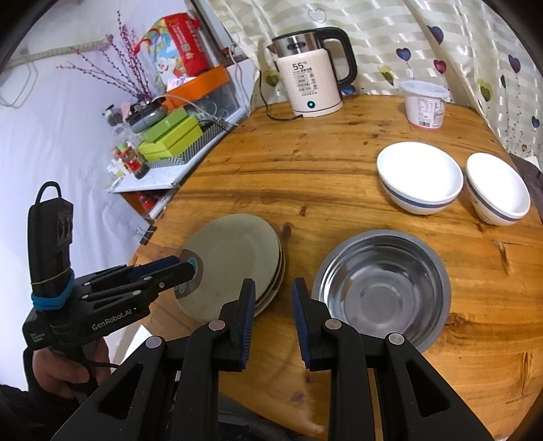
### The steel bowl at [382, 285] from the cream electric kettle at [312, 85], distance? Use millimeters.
469

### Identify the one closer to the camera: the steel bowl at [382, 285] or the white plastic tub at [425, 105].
steel bowl

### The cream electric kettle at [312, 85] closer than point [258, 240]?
No.

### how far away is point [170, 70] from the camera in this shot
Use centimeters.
53.9

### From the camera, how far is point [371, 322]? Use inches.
6.8

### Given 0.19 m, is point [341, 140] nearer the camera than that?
No.

